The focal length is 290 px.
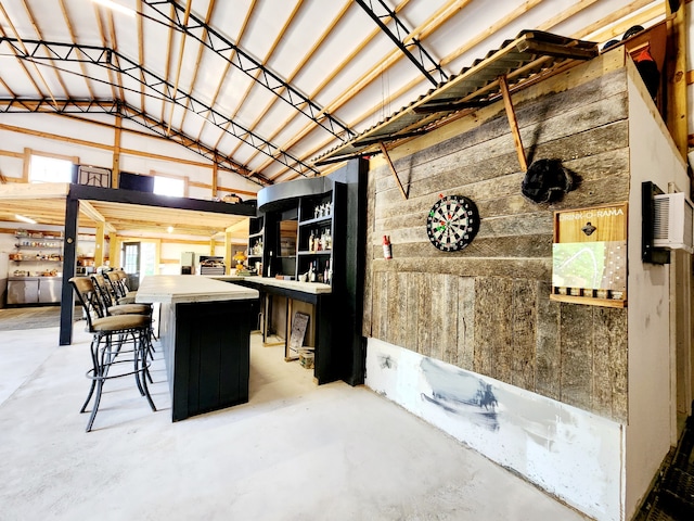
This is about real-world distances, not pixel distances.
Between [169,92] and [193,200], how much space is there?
465cm

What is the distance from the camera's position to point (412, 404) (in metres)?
2.61

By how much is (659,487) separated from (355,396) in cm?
215

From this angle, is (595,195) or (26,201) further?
(26,201)

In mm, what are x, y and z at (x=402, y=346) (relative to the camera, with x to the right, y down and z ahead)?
(507, 783, 2678)

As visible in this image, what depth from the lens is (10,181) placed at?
8328 millimetres

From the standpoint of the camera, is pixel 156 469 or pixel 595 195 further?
pixel 156 469

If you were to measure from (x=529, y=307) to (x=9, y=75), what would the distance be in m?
12.2

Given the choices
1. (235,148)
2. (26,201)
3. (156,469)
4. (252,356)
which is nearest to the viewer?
(156,469)

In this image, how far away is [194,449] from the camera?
2.03 metres

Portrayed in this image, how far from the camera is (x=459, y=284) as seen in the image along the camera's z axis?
86.0 inches

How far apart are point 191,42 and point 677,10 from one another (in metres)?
7.63

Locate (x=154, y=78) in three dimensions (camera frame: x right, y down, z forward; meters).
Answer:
(-5.27, -4.97, 8.07)

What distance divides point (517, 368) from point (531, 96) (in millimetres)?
1680

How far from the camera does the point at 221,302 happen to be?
2562 mm

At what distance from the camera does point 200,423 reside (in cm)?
236

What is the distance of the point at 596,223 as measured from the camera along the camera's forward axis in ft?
4.90

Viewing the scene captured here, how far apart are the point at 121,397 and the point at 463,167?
3.64 meters

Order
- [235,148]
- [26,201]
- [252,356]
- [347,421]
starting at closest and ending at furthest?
[347,421], [252,356], [26,201], [235,148]

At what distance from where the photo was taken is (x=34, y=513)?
4.83 feet

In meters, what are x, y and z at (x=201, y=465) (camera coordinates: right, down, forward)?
(-0.93, 1.30, 1.87)

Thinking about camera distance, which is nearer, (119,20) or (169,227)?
(119,20)

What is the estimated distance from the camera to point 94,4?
227 inches
